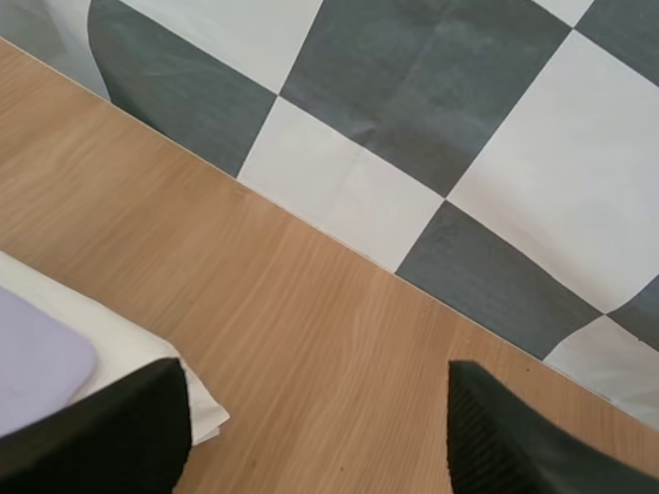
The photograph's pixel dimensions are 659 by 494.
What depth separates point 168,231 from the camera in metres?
0.40

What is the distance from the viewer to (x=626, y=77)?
1.029 ft

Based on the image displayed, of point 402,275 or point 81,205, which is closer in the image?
point 81,205

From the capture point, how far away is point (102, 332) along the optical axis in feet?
0.90

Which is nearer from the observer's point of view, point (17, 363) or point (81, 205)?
point (17, 363)

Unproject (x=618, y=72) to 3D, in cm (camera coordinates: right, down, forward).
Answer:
(18.0, -10.9, 31.5)

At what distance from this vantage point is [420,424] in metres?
0.38

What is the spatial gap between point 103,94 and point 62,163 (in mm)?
89

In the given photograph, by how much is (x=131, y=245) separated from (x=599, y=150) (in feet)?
1.07

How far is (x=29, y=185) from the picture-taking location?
1.242 ft

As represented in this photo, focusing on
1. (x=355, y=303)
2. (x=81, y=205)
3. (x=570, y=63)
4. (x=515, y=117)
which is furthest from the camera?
(x=355, y=303)

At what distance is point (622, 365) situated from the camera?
1.388 feet

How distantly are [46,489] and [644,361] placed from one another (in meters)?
0.45

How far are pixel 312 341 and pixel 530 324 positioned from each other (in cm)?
18.9

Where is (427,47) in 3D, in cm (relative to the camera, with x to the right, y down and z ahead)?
(6.8, -13.8, 36.1)

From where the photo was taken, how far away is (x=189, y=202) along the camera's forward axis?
0.42 m

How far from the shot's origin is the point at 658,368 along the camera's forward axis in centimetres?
40.6

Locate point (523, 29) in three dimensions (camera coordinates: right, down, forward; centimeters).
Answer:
(12.4, -14.0, 32.9)

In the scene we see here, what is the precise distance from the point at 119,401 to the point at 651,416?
0.49 metres

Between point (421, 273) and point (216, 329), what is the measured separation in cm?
17.8

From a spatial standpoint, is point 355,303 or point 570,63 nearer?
point 570,63

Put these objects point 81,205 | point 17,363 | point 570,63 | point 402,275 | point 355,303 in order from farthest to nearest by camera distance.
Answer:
point 402,275
point 355,303
point 81,205
point 570,63
point 17,363

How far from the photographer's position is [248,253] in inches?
16.20
